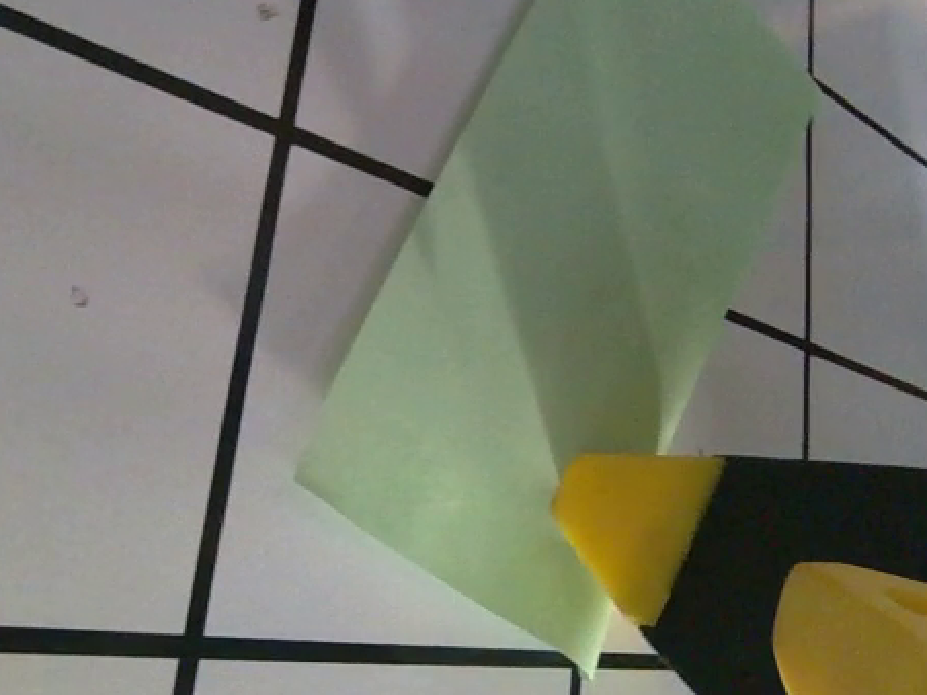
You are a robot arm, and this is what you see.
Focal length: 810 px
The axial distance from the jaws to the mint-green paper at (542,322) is 0.109 metres.
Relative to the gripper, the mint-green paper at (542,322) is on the right.
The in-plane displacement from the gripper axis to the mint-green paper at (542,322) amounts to 0.042 metres to the right and 0.021 metres down.
